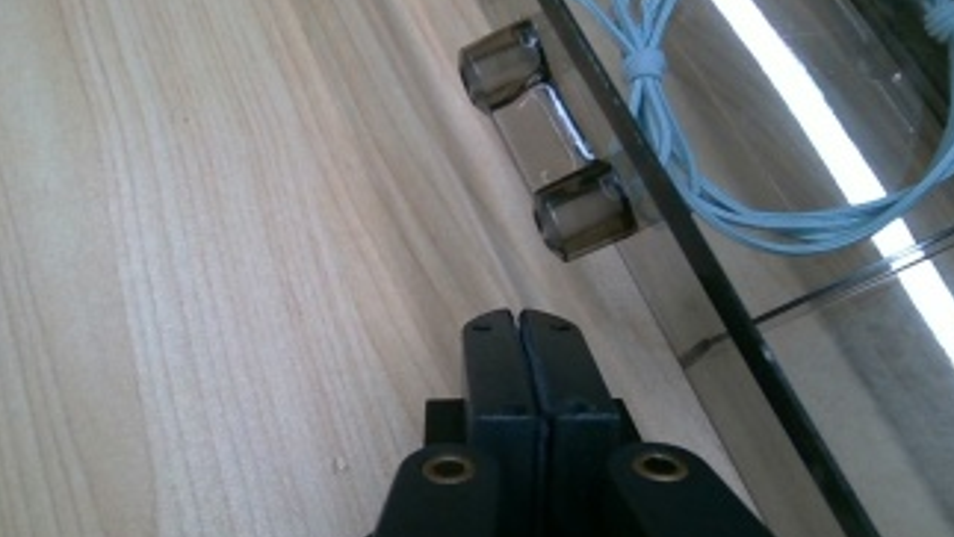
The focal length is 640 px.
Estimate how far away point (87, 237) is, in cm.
12.7
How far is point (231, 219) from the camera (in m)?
0.13
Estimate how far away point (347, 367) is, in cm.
12.0
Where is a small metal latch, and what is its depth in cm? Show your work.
Position in the image: (583, 208)
Edge pixels: (490, 34), (600, 246)
Apparent size = sqrt((600 - 490)**2 + (246 - 34)**2) = 239 px
Physical size ~ 3.4 cm
Distance from the camera = focal length * physical size / apparent size = 640 * 3.4 / 239 = 9.1 cm
